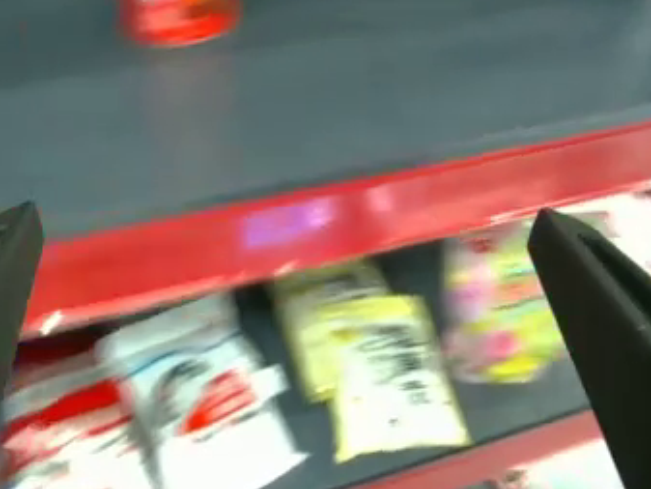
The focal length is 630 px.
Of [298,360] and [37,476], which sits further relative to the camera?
[298,360]

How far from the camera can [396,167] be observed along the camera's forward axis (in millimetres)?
335

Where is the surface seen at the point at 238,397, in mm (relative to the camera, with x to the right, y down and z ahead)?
(-91, 157, 644)

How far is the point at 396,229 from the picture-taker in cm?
34.4

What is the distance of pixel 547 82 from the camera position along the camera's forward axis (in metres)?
0.402

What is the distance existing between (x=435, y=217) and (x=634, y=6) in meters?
0.266

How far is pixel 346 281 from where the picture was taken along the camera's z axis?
31.48 inches

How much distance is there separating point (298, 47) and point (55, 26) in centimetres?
17.5

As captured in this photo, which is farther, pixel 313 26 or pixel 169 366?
pixel 169 366

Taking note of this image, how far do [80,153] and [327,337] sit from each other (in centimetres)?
44.7

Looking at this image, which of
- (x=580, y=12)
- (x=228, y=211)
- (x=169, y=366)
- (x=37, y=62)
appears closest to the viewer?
(x=228, y=211)

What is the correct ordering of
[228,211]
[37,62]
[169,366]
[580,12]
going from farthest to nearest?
[169,366], [580,12], [37,62], [228,211]

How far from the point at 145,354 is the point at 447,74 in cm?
42.1

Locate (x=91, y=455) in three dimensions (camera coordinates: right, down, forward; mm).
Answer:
(-225, 203, 583)

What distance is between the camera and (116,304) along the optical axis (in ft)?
0.974

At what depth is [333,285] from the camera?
31.14 inches

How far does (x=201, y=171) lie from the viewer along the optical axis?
0.319 metres

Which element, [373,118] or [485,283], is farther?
[485,283]

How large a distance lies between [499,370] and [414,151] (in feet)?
1.469

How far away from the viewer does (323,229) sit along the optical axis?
0.327 m

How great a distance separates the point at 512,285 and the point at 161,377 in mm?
369

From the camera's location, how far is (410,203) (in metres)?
0.341

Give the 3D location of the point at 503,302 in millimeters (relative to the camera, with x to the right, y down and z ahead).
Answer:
(178, 60, 674)
